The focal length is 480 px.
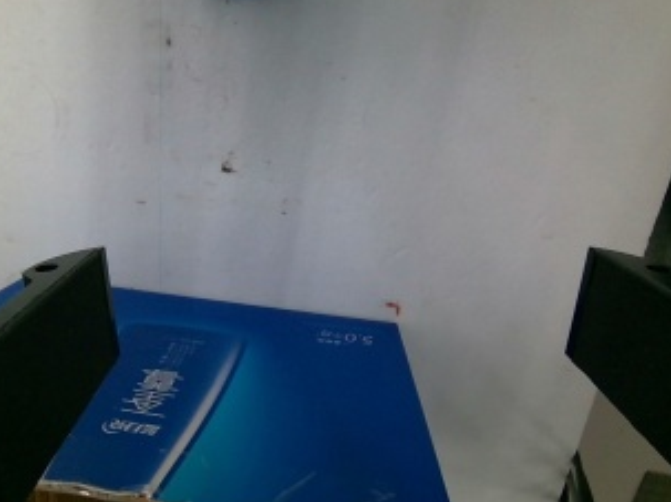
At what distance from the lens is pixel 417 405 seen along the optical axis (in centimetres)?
22.9

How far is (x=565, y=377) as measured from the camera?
1.076 feet

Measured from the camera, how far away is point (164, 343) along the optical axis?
0.245 meters

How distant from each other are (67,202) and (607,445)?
1.296 ft

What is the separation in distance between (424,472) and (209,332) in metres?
0.135

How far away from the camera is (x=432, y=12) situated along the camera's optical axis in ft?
0.853

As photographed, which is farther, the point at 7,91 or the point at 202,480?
the point at 7,91

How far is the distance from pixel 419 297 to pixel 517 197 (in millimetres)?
83

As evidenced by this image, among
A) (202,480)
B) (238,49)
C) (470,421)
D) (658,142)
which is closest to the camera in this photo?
(202,480)

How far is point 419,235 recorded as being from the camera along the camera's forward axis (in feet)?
0.972

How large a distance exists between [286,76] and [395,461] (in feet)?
0.663

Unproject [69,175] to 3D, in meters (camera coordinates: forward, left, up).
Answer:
(0.279, 0.161, 0.046)

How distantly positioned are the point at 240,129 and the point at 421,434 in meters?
0.187

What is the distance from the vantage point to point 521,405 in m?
0.334

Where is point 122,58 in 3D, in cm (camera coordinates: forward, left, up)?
(26.1, 11.9, 10.8)

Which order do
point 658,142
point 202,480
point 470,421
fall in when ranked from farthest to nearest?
point 470,421 > point 658,142 > point 202,480

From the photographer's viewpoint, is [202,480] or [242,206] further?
[242,206]

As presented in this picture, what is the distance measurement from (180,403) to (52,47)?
0.210 m

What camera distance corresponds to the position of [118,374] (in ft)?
0.706

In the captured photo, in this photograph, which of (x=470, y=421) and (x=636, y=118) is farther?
(x=470, y=421)

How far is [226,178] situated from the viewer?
28.2cm

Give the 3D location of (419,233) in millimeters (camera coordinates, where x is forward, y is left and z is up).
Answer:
(296, -50, 11)

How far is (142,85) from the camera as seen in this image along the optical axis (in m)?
0.265
